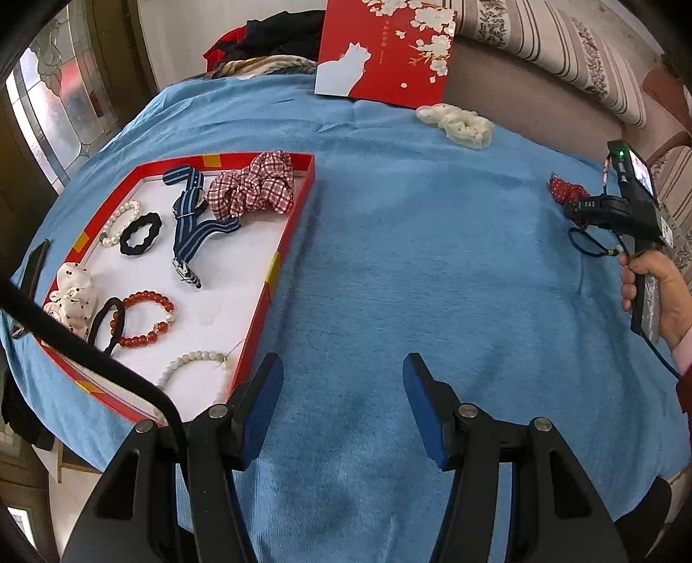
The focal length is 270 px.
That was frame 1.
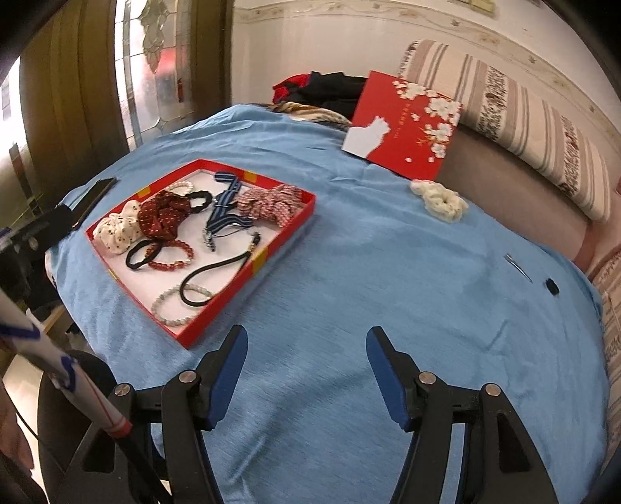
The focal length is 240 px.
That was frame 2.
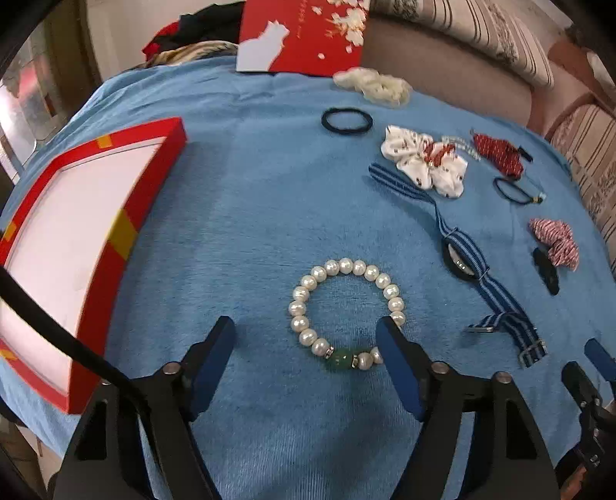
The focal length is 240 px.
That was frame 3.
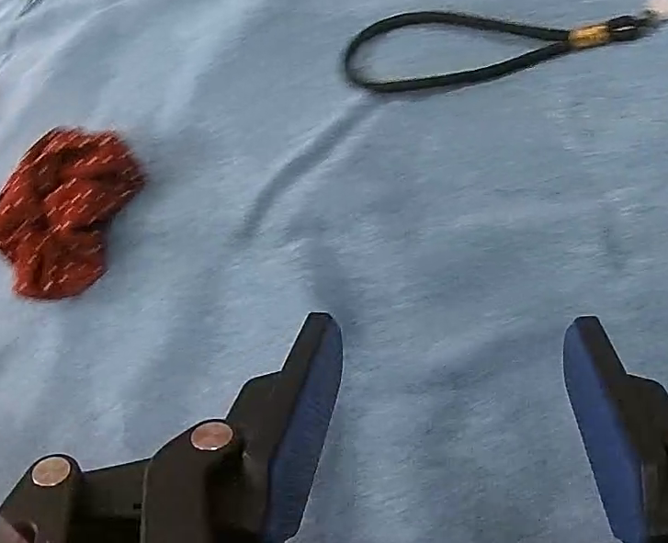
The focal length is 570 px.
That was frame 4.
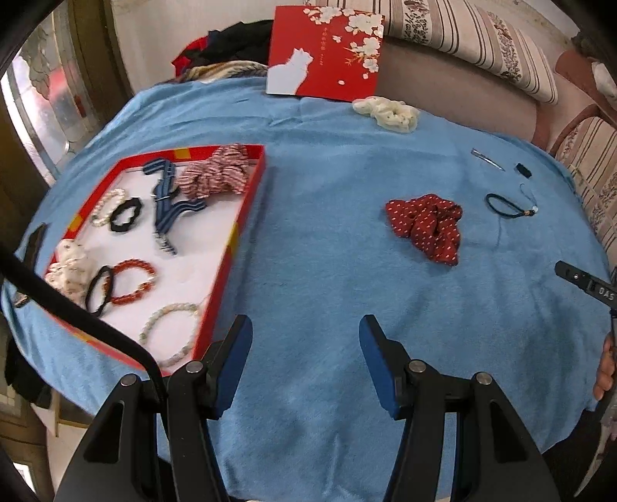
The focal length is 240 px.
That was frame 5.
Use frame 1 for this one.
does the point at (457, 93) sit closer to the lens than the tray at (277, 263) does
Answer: No.
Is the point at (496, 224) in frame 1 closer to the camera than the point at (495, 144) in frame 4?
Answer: No.
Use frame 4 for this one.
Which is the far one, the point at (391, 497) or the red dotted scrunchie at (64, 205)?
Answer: The red dotted scrunchie at (64, 205).
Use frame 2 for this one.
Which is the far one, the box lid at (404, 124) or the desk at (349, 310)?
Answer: The box lid.
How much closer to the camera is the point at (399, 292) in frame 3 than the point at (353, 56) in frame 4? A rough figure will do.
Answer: 4 inches.
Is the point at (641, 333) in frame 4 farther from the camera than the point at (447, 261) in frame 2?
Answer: No.
